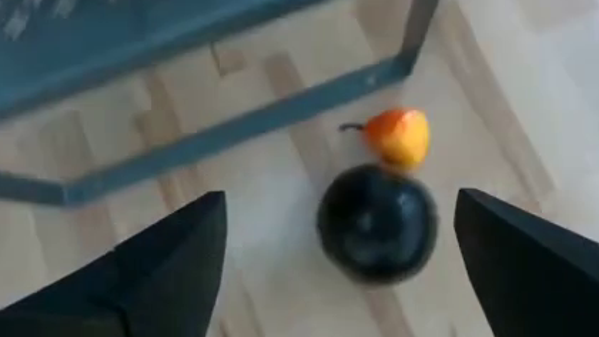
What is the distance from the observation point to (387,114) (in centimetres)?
23.8

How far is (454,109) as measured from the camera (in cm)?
25.7

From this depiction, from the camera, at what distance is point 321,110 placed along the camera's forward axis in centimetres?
26.5

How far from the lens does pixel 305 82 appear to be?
0.879ft

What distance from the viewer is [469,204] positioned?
0.329ft

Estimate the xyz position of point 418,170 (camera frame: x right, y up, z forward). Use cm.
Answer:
(6.5, -0.1, 25.4)

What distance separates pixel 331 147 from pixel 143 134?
11.1 centimetres

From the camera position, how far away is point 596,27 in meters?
0.26

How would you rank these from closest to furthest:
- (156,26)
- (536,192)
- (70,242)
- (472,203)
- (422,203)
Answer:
(472,203)
(156,26)
(422,203)
(536,192)
(70,242)

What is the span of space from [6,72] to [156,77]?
0.14 meters

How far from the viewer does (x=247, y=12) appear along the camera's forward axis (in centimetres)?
13.1

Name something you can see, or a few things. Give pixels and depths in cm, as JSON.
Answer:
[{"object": "dark round fruit", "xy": [375, 222], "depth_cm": 20.7}, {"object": "small orange-yellow fruit", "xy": [397, 137], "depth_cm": 23.0}]

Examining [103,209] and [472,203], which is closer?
[472,203]

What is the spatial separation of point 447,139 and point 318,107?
7.4cm

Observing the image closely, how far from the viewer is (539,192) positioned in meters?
0.25

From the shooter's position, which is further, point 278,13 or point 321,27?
point 321,27

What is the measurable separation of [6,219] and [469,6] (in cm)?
29.8

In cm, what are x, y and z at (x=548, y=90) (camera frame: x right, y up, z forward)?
(13.9, 4.3, 25.3)
